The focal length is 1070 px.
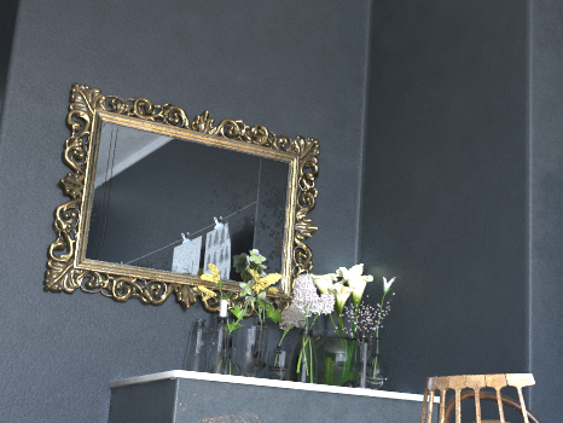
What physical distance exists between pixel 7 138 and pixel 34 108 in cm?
15

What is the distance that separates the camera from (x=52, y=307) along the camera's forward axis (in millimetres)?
3854

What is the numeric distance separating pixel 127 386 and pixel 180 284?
46cm

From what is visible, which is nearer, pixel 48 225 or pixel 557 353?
pixel 557 353

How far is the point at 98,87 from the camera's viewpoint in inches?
161

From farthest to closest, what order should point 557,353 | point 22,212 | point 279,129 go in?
point 279,129 > point 22,212 > point 557,353

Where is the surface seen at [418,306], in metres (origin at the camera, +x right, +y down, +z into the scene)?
(0.51, 0.36, 4.01)

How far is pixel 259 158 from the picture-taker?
14.2 ft

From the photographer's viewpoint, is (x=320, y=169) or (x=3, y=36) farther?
(x=320, y=169)

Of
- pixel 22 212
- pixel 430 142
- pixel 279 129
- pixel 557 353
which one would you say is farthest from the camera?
pixel 279 129

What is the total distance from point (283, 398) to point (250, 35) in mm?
1619

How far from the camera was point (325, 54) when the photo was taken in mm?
4588

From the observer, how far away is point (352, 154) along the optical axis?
456cm

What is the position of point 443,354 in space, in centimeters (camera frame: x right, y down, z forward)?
(58, 51, 382)

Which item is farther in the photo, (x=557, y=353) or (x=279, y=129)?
(x=279, y=129)

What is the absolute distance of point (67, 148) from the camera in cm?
395

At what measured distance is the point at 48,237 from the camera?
12.8 ft

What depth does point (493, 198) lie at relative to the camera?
12.2ft

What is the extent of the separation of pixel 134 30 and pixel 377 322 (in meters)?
1.48

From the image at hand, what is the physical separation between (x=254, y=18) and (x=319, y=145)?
60 centimetres

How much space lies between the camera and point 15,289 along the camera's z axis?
381 centimetres

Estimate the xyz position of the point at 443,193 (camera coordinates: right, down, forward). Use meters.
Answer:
(0.61, -0.07, 3.98)

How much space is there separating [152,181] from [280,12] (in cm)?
97
